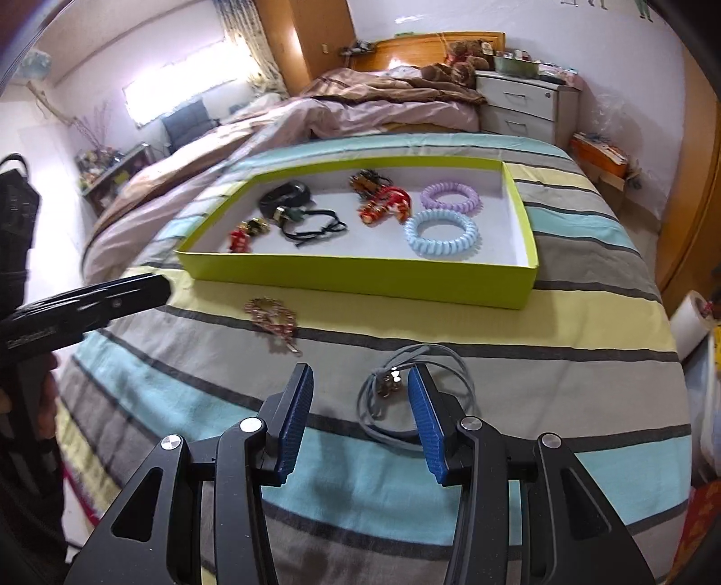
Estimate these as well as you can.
Query: Compare the spot at pixel (277, 360) with the spot at pixel (390, 141): which one is closer to the camera? Return JSON.
Result: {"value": "spot at pixel (277, 360)"}
Query: Need the camera-distance difference: the spot at pixel (320, 78) minus the spot at pixel (461, 243). Measure in mm. Return JSON.
Result: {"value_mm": 1532}
Query: Work out how far the spot at pixel (390, 141) is from the spot at pixel (322, 235). Measure in mm. Return JSON.
Result: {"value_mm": 250}
Query: Tell me the distance from the viewpoint to the spot at pixel (322, 235). Measure in mm. Return JSON.
Result: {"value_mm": 220}
Query: I'd like the distance from the camera to the spot at pixel (273, 501). Measure in mm. Return JSON.
Result: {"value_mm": 101}
Query: Work out how far the spot at pixel (340, 405) is from the camera's viewpoint. Measure in mm. Return JSON.
Result: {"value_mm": 131}
